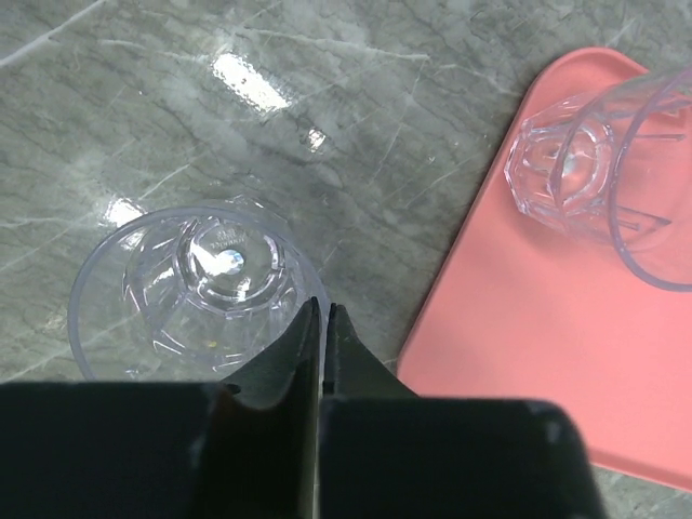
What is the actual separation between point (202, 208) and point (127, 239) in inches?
1.64

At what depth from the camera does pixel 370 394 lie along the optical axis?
2.96 inches

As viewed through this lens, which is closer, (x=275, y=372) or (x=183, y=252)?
(x=275, y=372)

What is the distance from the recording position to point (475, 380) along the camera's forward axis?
0.868 feet

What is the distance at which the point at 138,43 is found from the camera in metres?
0.189

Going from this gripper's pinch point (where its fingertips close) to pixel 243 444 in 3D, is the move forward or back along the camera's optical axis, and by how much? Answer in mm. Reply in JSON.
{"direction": "back", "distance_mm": 102}

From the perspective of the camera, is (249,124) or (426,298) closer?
(249,124)

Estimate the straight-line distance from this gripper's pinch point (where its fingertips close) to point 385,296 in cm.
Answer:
9.7

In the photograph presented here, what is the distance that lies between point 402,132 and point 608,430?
0.253 metres

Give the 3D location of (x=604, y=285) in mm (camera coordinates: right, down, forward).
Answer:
(161, 15, 259)

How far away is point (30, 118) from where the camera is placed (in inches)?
7.53

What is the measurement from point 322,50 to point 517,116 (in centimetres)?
10.5

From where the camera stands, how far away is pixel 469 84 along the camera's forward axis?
0.705 feet

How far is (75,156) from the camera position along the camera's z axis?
0.651ft

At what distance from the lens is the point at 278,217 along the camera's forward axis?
220mm

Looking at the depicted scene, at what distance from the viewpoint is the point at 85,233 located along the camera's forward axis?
0.209 m

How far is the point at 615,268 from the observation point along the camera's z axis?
0.256 m

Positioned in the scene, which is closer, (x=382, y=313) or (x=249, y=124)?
(x=249, y=124)

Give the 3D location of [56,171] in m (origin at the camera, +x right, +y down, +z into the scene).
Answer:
(-0.137, -0.043, 0.199)

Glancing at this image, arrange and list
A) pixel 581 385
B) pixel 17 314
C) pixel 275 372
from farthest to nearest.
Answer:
pixel 581 385, pixel 17 314, pixel 275 372

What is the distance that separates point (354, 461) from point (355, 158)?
0.199m

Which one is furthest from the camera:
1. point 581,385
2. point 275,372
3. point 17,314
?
point 581,385

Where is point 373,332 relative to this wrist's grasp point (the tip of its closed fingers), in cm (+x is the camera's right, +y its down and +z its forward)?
(2.3, 2.3, 9.8)

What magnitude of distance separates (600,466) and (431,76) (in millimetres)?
292

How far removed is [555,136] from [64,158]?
24.2cm

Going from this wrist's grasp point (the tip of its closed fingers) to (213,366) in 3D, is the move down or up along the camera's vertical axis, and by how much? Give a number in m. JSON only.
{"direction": "down", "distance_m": 0.041}

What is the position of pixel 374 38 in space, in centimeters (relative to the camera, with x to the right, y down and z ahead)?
(1.5, -10.8, 20.2)
